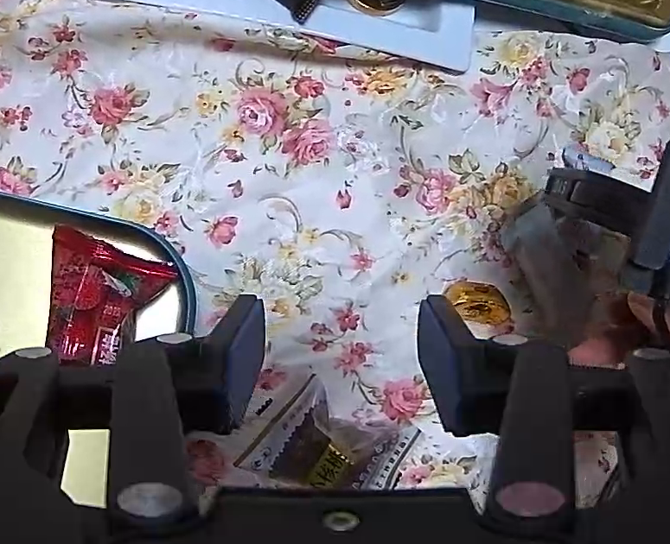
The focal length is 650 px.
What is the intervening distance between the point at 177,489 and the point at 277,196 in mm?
270

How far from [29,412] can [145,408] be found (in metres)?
0.016

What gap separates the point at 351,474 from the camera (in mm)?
286

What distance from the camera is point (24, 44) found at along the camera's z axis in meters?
0.291

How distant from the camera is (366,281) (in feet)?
1.097

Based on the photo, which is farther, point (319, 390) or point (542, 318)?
point (542, 318)

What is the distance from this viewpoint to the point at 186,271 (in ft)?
0.954

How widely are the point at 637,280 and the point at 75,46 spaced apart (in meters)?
0.285

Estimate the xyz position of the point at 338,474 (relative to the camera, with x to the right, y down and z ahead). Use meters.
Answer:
(0.001, 0.094, 0.286)

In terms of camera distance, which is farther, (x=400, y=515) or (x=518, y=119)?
(x=518, y=119)

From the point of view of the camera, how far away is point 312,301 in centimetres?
32.8

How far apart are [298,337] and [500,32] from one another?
0.692 ft

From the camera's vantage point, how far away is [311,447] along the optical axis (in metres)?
0.291

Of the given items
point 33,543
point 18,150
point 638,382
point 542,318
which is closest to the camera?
point 33,543

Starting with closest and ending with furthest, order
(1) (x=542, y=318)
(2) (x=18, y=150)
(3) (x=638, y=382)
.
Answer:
(3) (x=638, y=382) < (2) (x=18, y=150) < (1) (x=542, y=318)

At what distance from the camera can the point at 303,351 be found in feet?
1.064

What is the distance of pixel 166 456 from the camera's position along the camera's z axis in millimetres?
73

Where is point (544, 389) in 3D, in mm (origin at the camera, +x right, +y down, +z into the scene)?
(29, 17, 88)

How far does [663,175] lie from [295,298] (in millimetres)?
190

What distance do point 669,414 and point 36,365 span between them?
0.298 feet

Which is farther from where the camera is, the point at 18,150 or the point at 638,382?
the point at 18,150

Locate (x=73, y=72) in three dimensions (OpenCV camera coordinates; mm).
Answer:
(-141, -102, 312)

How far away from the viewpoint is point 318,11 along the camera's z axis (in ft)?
1.068
